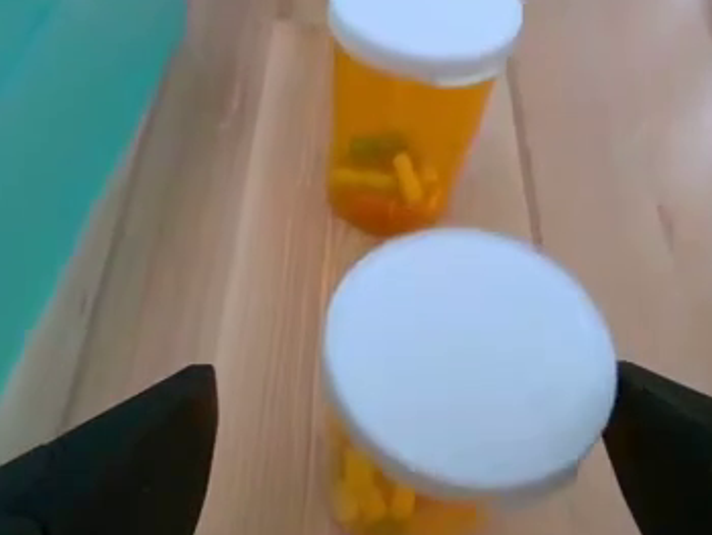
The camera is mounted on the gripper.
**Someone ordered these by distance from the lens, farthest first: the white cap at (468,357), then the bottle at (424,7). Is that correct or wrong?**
Wrong.

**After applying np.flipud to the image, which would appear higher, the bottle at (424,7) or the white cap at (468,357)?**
The white cap.

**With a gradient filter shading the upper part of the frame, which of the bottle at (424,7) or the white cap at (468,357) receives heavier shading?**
The bottle.

